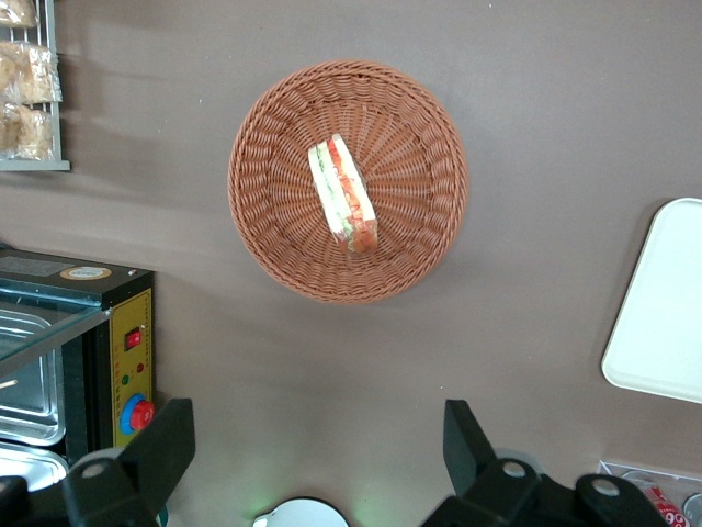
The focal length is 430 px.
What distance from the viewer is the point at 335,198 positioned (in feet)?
1.536

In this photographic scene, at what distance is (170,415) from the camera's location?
0.437ft

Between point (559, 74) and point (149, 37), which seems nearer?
point (559, 74)

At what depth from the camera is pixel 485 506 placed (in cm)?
8.8

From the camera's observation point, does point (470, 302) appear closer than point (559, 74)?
No

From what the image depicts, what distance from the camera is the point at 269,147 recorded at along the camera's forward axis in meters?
0.547

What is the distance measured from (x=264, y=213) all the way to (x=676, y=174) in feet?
1.691

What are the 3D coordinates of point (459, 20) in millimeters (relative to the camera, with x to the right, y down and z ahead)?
(124, -295, 501)

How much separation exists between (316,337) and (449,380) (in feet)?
0.669

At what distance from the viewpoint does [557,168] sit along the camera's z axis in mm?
530

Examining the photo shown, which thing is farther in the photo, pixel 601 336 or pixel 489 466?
pixel 601 336

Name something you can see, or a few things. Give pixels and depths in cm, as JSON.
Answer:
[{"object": "sandwich", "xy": [342, 194], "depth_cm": 46.7}, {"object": "round reddish-brown wicker basket", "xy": [263, 220], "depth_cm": 56.2}, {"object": "red button", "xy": [133, 339], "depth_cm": 60.9}, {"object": "flat cream tray", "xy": [664, 306], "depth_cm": 55.7}]

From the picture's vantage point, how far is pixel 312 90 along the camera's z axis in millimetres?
510

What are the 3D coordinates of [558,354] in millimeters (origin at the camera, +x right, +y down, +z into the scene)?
(286, 118, 591)

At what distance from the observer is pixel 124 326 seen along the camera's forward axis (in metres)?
0.584

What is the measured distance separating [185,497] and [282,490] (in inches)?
7.00

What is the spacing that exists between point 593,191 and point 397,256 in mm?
259

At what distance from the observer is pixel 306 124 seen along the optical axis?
0.542m
